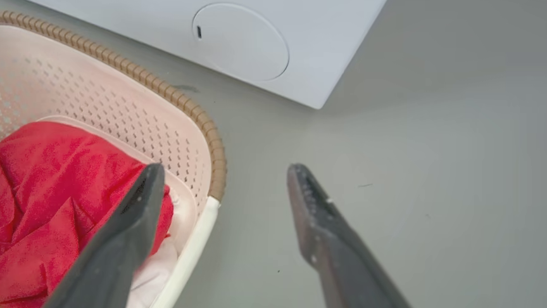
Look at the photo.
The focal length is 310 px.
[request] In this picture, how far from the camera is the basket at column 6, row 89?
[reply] Somewhere near 12.3 inches.
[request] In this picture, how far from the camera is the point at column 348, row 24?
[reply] Somewhere near 11.6 inches.
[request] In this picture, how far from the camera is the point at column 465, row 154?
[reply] Somewhere near 19.4 inches.
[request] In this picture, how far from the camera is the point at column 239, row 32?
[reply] Somewhere near 13.4 inches.
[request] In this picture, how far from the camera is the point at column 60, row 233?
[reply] Somewhere near 10.3 inches.
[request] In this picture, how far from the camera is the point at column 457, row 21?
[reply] Somewhere near 23.7 inches.
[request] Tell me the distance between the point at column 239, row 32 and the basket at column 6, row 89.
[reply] approx 10.9 inches
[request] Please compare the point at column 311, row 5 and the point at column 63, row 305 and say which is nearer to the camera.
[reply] Pretty sure it's the point at column 63, row 305.
